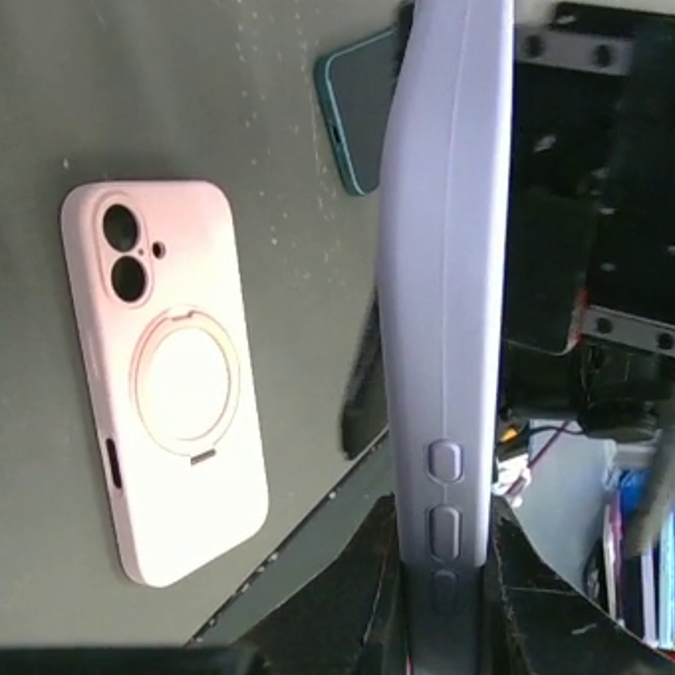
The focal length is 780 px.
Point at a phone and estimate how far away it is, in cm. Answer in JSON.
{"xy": [153, 259], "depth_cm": 28.1}
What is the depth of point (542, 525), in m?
0.722
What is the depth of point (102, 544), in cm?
28.2
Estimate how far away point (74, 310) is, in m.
0.265
